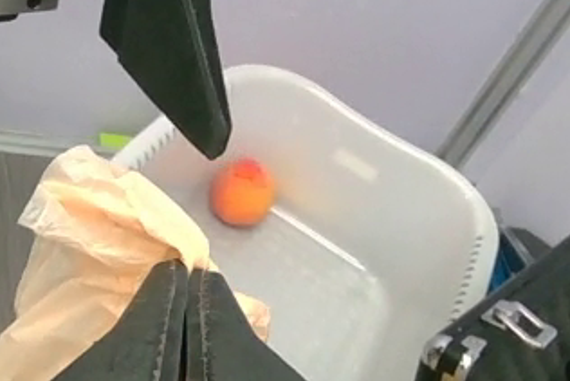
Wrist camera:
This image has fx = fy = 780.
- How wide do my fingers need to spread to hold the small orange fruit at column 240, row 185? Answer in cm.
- About 6.6 centimeters.
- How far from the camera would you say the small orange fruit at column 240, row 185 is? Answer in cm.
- About 76.6 centimeters.
